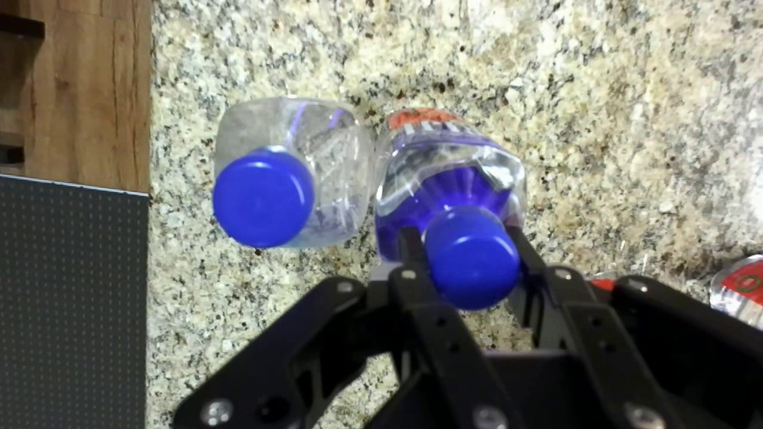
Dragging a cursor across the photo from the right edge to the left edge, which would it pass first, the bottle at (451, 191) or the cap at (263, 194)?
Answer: the bottle
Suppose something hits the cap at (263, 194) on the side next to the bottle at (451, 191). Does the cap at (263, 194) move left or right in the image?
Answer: left
